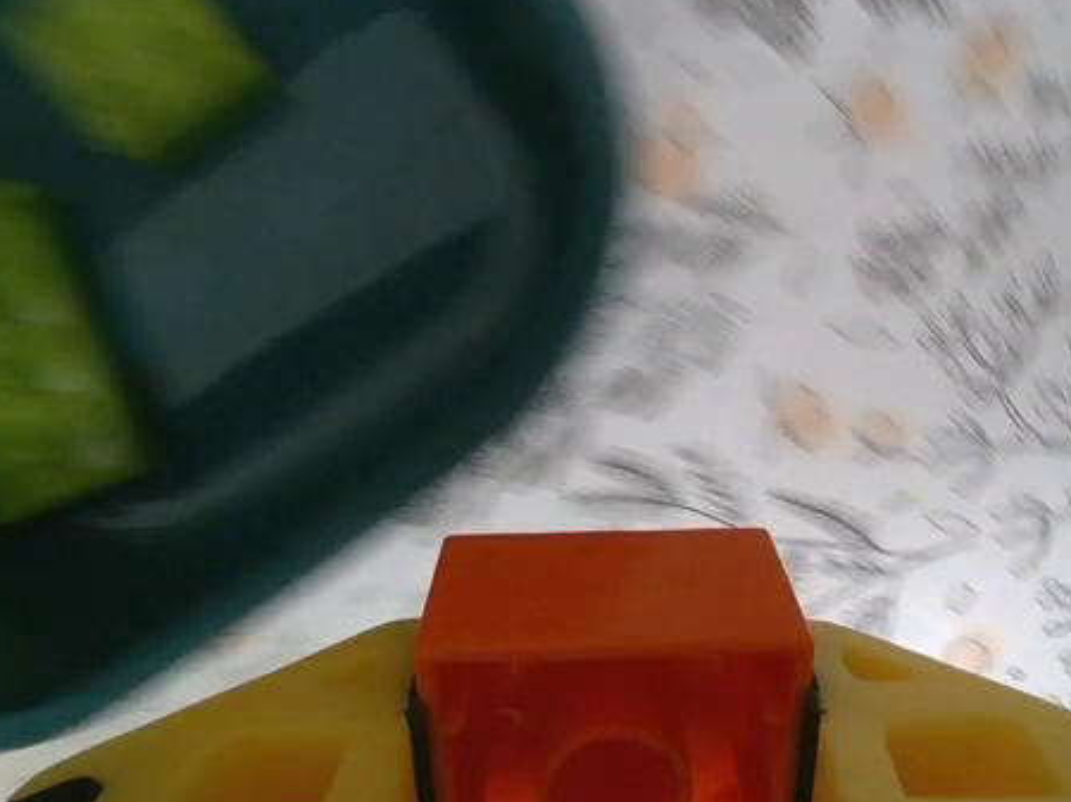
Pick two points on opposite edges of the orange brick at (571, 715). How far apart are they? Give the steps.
Real span ≈ 2.9 cm
Edges: (422, 715), (800, 715)
Span in pixels = 800 - 422 = 378 px
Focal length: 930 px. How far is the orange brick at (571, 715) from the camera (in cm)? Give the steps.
Distance from the camera = focal length · real span / span in pixels = 930 · 2.9 / 378 = 7.1 cm
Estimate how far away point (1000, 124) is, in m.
0.205
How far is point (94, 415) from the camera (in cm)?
18.6
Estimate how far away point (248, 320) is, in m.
0.199
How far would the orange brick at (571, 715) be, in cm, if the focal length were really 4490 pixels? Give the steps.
Distance from the camera = focal length · real span / span in pixels = 4490 · 2.9 / 378 = 34.4 cm
